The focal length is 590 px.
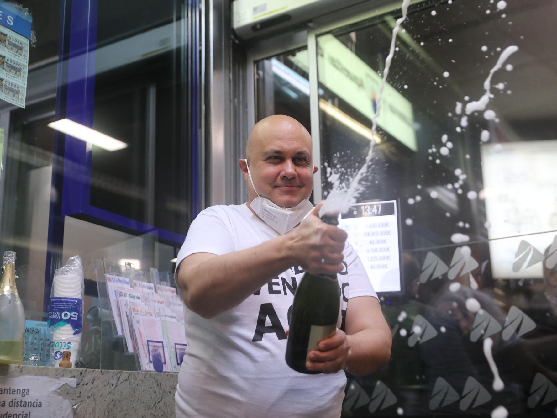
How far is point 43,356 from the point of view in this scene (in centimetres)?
167

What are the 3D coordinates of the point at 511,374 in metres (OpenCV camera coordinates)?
(0.87, 0.62, 2.18)

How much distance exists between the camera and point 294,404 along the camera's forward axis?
1.19 meters

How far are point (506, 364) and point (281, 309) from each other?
1.31 m

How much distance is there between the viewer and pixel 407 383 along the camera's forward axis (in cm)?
238

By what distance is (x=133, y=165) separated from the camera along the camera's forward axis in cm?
256

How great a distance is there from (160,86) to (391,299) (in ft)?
4.76

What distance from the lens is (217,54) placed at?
2893mm

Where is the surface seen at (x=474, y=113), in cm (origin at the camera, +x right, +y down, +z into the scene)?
(81, -39, 242)

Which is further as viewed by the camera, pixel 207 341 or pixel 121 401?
pixel 121 401

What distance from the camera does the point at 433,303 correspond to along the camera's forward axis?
2378mm

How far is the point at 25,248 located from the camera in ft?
6.00

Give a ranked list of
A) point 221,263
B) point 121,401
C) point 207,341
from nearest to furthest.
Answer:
point 221,263 → point 207,341 → point 121,401

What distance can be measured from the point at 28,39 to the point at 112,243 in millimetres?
777

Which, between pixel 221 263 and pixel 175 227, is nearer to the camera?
pixel 221 263

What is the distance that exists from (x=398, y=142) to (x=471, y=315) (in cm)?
79

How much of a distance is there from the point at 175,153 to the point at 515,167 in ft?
4.92

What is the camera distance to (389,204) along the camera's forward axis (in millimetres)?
2521

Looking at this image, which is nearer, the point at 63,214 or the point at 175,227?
the point at 63,214

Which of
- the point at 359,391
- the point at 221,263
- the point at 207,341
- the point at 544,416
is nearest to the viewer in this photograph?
the point at 221,263

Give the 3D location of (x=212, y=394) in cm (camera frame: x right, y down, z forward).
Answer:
(-14, 38, 121)

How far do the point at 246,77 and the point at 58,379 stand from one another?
1900 millimetres

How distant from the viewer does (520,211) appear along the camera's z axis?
2240 millimetres
